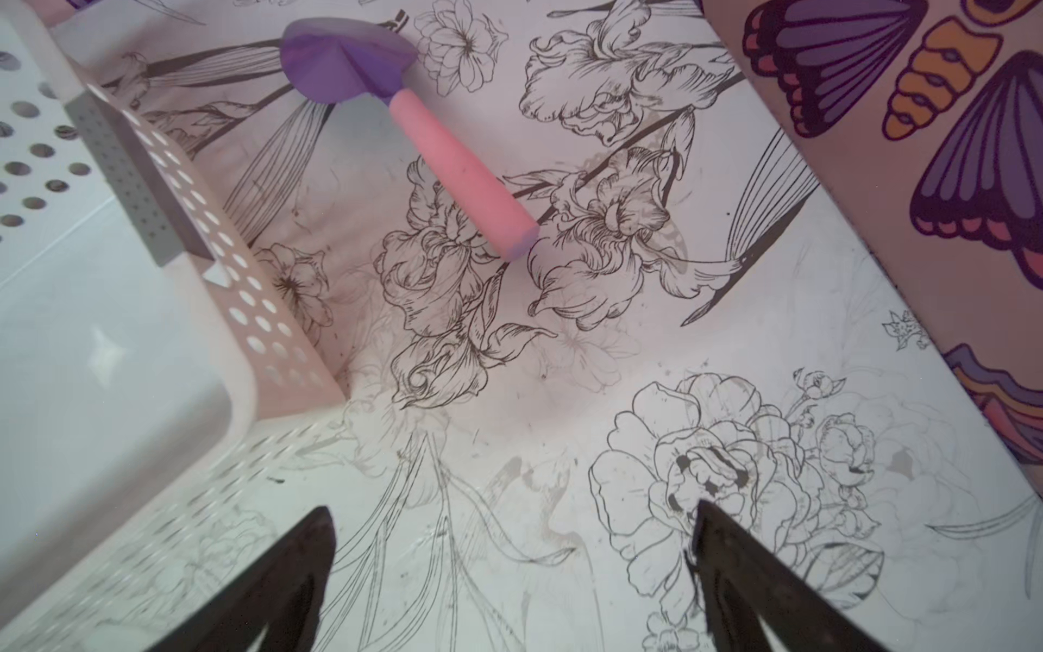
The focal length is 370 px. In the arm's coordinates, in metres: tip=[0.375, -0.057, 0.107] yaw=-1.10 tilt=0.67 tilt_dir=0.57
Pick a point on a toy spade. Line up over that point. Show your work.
Toy spade: pixel (423, 130)
Going straight down, the gripper lands at: (528, 465)
Offset right in the image ≈ -0.053 m
Offset up in the image ≈ 0.158 m
Image right, in the arm's axes = (cos(yaw), sin(yaw)) = (cos(-1.10), sin(-1.10)) = (0.454, -0.891)
Image up, in the arm's axes = (-sin(yaw), cos(yaw)) = (0.891, 0.454)
Move = offset right × image right + offset up × image up = -0.053 × (0.454, -0.891) + 0.158 × (0.891, 0.454) = (0.117, 0.119) m
Goal = tip + move = (0.375, -0.057) + (0.117, 0.119) = (0.492, 0.062) m
Distance to move = √(0.117² + 0.119²) = 0.167 m
Lined up before moving (within 0.02 m)? 0.167 ≥ 0.02, so no
